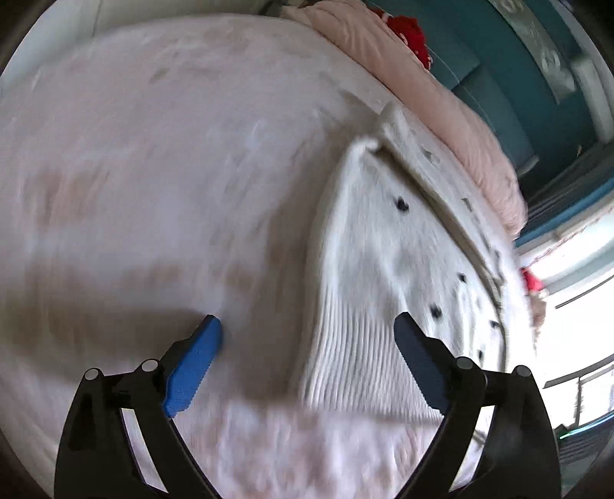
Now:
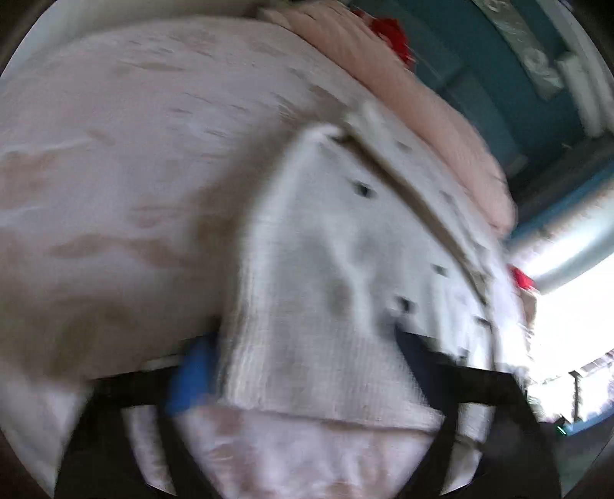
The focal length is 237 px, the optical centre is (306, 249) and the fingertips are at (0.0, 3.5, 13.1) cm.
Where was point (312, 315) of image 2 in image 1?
[371, 324]
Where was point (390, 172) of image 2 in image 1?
[420, 182]
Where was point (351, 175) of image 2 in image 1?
[389, 188]
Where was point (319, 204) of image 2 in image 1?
[367, 221]
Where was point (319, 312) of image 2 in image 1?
[376, 321]
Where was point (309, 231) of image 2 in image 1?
[362, 248]
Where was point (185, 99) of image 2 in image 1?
[234, 109]
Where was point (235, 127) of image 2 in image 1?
[286, 141]
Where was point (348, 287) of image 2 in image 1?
[395, 298]
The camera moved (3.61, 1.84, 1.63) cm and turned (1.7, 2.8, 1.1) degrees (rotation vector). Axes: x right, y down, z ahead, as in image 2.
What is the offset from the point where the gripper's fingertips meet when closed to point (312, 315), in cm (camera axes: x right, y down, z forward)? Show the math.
In image 1: (371, 324)
Lens distortion: too large to triangulate
Estimated depth ≈ 13.2 cm
Right of the camera = (x - centre x) · depth / focal length = (312 - 306) · 13.2 / 237 = 0.3 cm
Down from the camera = (y - centre y) · depth / focal length = (315 - 249) · 13.2 / 237 = 3.7 cm
Offset = (right, down, depth) - fingertips = (0.3, 3.7, 13.2) - (0.0, 3.5, 13.1) = (0.3, 0.2, 0.1) cm
Between the fingers? yes
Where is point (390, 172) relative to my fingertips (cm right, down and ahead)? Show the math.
In image 1: (420, 182)
Lens distortion: noticeable, but triangulation still works here
Corrected for the turn = (420, 182) rotated by (-1.7, -2.8, -1.1) degrees = (404, 189)
Parallax in y = 189 - 172 = 17 px
Pixels from centre = 189 - 249 = -60 px
Depth = (focal length · move down - pixels from centre · move ahead) / parallax = (237 · 1.84 - (-60) · 1.63) / 17 = (436.08 - (-97.8)) / 17 = 533.88 / 17 = 31.4 cm
Right of the camera ≈ 12.2 cm
Down from the camera ≈ -11.2 cm
Offset = (right, down, depth) - fingertips = (12.2, -11.2, 31.4) - (0.0, 3.5, 13.1) = (12.2, -14.7, 18.3) cm
Between the fingers? no
